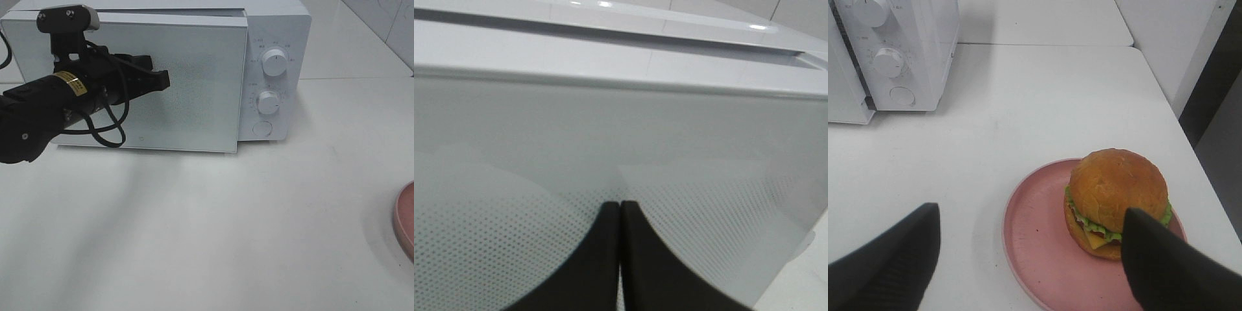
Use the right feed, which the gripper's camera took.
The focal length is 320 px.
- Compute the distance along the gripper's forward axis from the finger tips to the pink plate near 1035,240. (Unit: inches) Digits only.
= 8.2
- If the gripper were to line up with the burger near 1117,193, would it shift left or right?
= right
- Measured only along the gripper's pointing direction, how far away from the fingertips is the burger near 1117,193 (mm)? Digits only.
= 173
